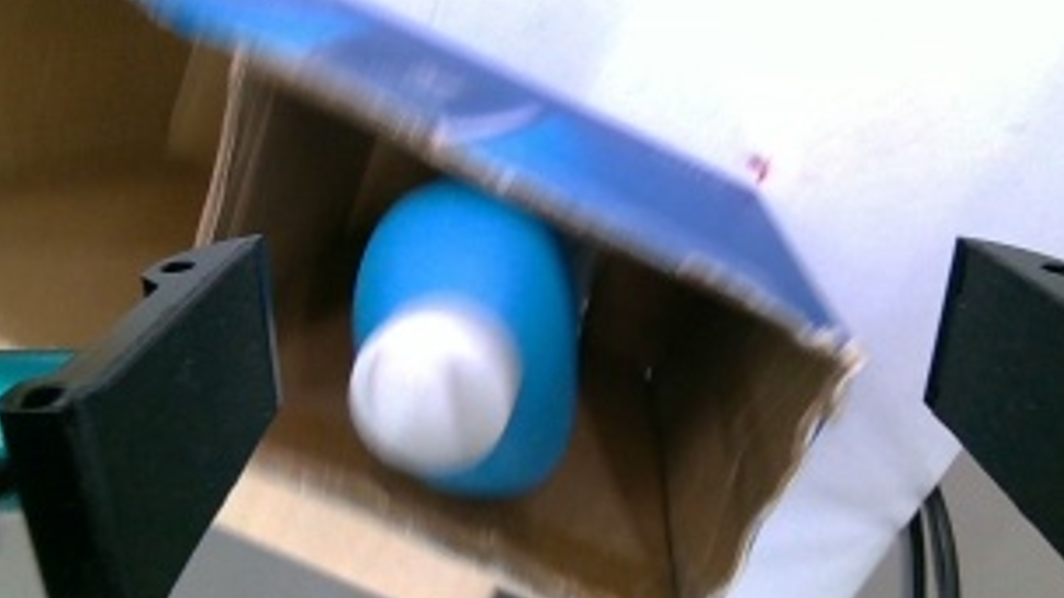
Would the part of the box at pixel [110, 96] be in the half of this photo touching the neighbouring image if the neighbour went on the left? yes
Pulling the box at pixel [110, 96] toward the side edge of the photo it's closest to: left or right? left
